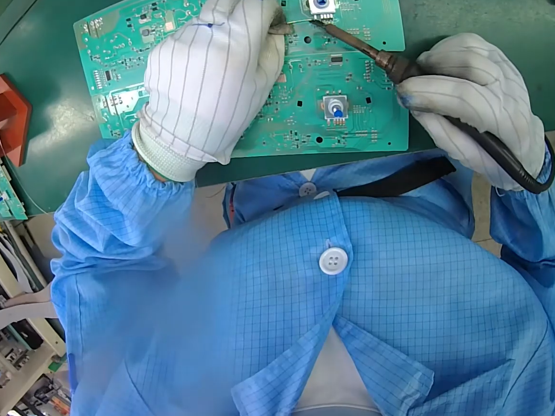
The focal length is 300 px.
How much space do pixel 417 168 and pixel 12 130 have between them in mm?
579

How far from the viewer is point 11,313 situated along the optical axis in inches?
27.43

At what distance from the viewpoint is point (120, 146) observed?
7.63 inches

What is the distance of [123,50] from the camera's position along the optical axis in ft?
0.695

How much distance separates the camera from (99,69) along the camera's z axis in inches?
8.72

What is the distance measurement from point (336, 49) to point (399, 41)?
0.053 metres

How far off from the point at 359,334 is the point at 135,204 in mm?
179

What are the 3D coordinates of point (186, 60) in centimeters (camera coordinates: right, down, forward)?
(-5.2, -9.0, 15.7)

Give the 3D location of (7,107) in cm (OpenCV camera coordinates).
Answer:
(-39.5, -15.0, 28.2)

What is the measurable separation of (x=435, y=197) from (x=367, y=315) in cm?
19.3

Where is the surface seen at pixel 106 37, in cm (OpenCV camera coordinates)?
(-15.1, -15.9, 20.5)

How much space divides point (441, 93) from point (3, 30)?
528 mm

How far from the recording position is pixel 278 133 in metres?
0.242

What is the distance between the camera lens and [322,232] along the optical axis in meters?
0.216

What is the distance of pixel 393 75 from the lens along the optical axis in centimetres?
17.1

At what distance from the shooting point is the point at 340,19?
0.187 metres

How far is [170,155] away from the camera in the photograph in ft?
0.610

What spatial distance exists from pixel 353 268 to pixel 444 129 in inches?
4.41
